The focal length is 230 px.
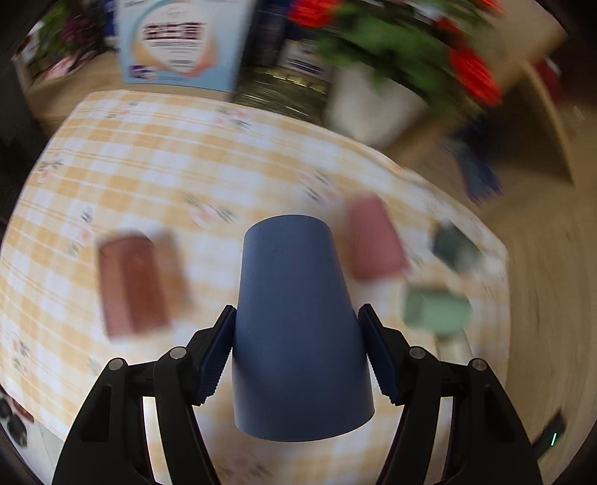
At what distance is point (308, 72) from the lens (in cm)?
46.4

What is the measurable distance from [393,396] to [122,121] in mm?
460

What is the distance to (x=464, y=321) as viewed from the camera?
269mm

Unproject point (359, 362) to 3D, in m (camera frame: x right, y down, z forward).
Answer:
(0.028, 0.051, 0.092)

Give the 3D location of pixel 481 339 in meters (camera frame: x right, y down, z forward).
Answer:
(0.432, 0.214, 0.374)

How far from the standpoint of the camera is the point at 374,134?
35.7 cm

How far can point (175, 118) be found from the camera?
0.947 feet

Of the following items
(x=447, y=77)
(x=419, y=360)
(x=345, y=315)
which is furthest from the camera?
(x=447, y=77)

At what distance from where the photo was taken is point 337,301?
3.89 inches

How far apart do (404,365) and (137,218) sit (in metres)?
0.295

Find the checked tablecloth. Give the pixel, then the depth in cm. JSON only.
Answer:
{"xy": [149, 157], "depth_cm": 25.7}

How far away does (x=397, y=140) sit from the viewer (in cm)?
38.0

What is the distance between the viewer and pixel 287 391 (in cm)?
7.8

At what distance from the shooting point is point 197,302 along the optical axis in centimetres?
23.0

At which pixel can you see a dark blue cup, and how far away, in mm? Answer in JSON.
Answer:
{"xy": [299, 328], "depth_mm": 87}

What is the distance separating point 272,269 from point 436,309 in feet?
0.900

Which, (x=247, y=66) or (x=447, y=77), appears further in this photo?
(x=247, y=66)

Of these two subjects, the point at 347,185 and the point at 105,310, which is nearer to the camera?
the point at 105,310

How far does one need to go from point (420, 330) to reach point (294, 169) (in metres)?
0.322
